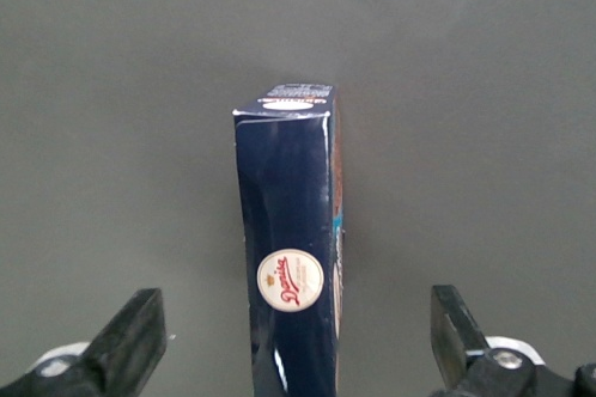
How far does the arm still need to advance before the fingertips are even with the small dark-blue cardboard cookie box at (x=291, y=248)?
approx. 2.8 centimeters
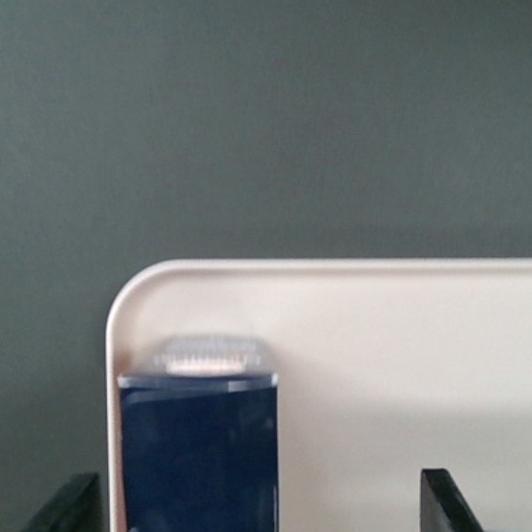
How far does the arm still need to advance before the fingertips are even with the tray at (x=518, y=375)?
approx. 12.2 centimeters
